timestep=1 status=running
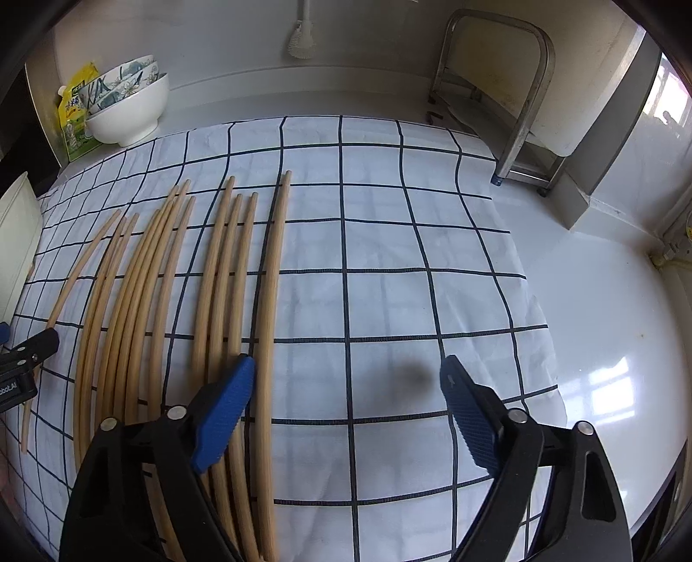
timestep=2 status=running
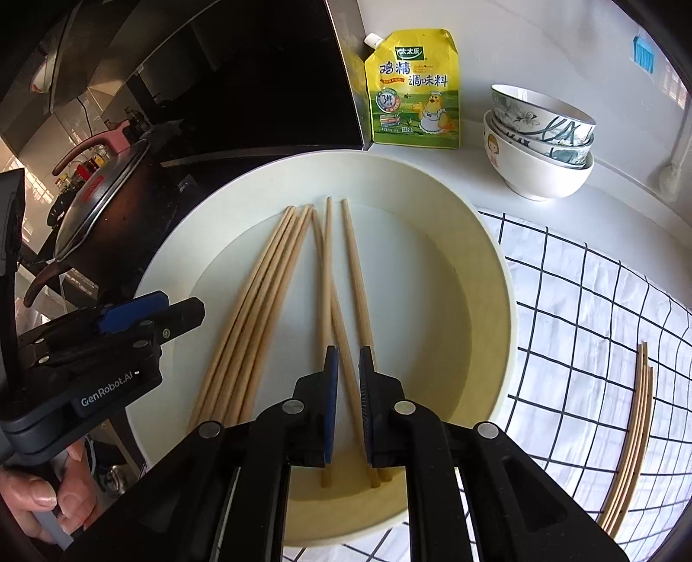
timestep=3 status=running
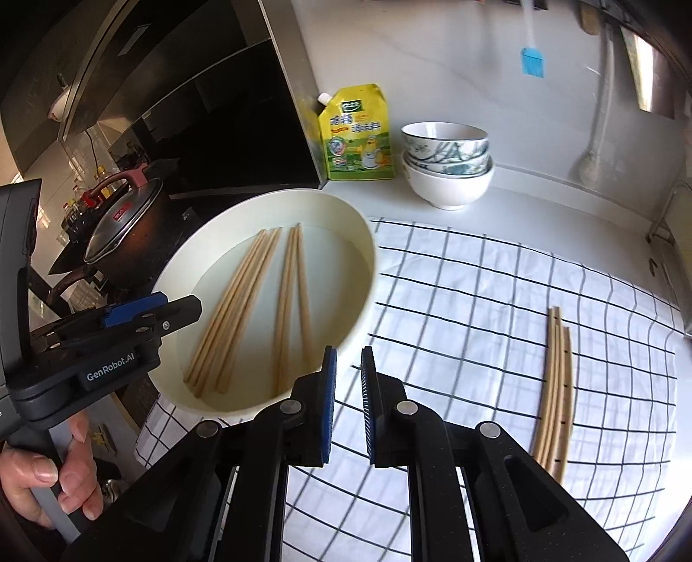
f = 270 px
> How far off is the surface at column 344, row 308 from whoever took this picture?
27.6 centimeters
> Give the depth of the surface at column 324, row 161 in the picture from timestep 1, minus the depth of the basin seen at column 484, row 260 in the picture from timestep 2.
4.3 centimeters
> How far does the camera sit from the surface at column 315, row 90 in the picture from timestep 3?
36.3 centimeters
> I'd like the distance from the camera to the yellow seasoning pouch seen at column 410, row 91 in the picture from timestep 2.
26.9 centimeters
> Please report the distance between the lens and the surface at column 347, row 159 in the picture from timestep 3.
43.5 centimeters
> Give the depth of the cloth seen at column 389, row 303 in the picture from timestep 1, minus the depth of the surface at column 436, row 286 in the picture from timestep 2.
-5.5 centimeters
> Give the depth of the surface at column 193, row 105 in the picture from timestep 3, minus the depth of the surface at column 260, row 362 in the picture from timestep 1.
25.5 centimeters
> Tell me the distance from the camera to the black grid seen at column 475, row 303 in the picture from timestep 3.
27.3 centimeters
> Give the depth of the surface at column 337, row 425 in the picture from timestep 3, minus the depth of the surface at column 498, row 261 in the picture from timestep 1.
7.2 centimeters
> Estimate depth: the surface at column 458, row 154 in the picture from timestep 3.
26.6 centimeters
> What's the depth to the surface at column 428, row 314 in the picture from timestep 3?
27.8 centimeters
